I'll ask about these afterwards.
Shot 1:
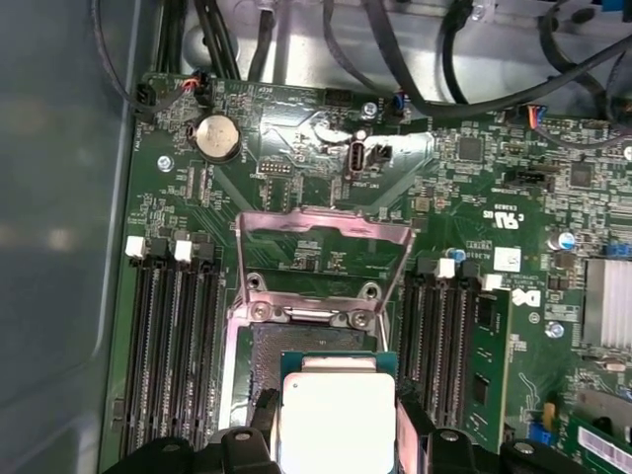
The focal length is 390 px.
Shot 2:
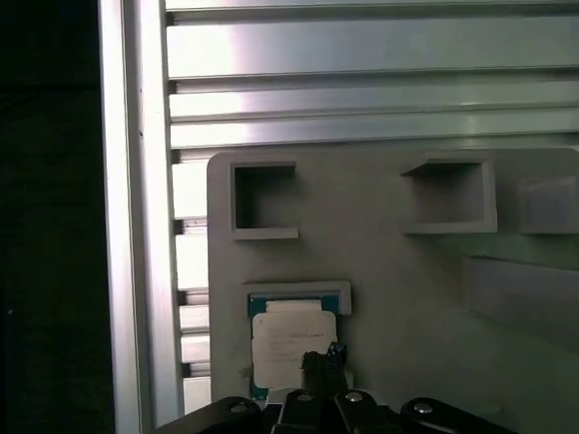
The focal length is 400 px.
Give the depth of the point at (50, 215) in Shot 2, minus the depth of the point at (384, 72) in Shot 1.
83.3 cm
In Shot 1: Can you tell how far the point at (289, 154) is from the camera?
18.9 cm
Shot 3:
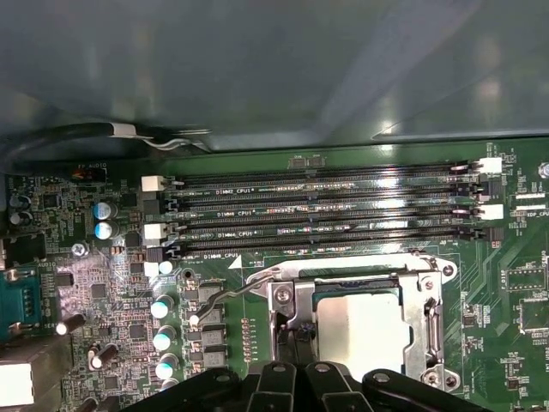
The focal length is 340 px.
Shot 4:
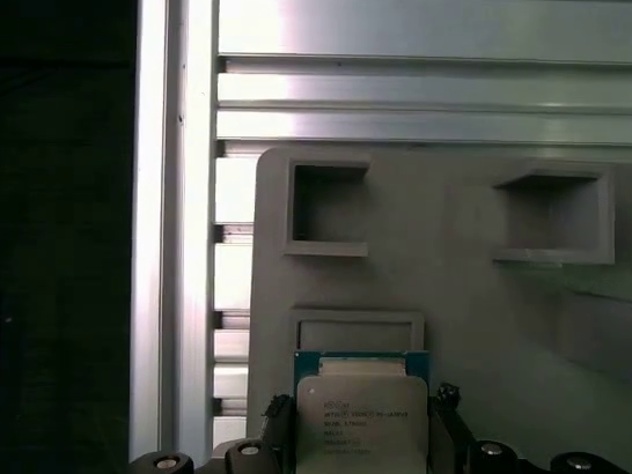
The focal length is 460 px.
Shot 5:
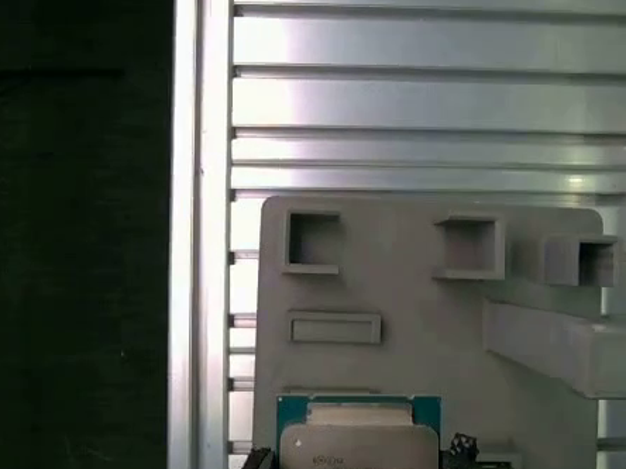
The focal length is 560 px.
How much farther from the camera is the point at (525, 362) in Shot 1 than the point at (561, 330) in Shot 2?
4.4 cm
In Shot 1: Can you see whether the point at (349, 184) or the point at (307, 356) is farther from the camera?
the point at (349, 184)
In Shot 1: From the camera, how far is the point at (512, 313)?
19.2 cm
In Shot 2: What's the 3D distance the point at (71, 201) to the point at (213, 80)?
97.0 cm
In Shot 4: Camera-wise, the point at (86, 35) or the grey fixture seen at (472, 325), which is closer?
the grey fixture seen at (472, 325)
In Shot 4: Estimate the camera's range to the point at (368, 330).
19.7 cm
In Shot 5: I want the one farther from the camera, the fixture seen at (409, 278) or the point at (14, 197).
the point at (14, 197)
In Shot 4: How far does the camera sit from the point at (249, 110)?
21.6 cm
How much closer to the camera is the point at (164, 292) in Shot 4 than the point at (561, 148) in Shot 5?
14.7 cm
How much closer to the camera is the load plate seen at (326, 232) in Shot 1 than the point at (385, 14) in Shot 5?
17.7 cm
